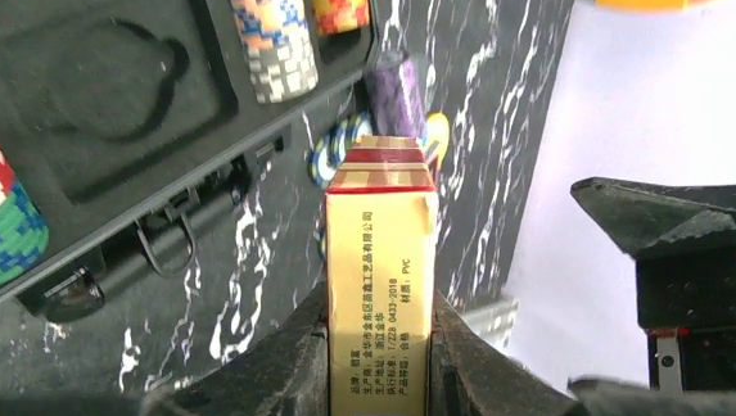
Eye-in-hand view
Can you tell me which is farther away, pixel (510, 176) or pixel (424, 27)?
Pixel (510, 176).
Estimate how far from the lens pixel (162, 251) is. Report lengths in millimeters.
298 millimetres.
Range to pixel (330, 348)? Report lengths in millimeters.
107 millimetres.
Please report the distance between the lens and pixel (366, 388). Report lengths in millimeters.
107 millimetres.
